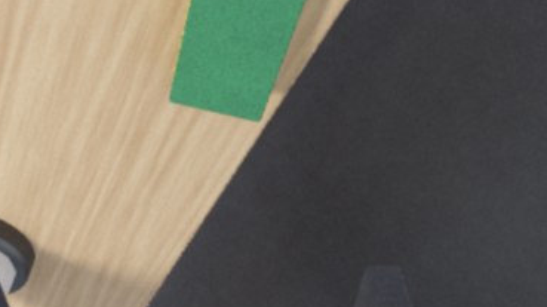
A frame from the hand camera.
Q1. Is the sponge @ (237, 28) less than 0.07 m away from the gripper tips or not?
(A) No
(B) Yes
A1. (A)

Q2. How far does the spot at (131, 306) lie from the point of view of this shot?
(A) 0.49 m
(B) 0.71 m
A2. (A)

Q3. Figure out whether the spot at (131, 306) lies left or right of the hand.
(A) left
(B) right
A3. (A)

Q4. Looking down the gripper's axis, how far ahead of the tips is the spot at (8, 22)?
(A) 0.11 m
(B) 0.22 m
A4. (B)

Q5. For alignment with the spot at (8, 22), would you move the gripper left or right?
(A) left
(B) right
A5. (A)

